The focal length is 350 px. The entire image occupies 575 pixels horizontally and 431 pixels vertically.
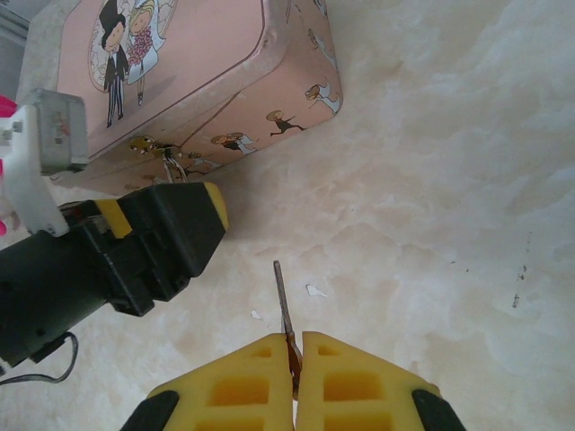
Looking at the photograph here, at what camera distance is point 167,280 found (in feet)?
0.658

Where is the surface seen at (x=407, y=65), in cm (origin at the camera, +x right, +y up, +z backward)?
(7.6, 9.8, -22.3)

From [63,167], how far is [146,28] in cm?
12.2

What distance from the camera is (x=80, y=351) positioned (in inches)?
15.16

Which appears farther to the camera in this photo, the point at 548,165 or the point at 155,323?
the point at 155,323

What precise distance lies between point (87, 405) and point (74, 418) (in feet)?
0.097

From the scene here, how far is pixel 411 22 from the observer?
8.92 inches

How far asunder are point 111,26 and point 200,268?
0.216m

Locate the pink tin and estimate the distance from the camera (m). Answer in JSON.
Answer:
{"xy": [180, 54], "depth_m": 0.219}

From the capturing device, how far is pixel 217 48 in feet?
0.646

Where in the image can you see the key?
(280, 296)

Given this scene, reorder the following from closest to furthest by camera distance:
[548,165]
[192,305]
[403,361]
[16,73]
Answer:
[548,165], [403,361], [192,305], [16,73]

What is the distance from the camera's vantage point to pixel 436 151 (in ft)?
0.670

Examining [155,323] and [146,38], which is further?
[155,323]

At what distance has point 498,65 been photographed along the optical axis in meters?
0.193

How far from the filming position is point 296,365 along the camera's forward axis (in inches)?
2.94

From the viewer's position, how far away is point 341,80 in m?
0.250

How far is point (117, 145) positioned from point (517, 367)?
0.864ft

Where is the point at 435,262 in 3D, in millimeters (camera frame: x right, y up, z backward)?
(82, -24, -195)
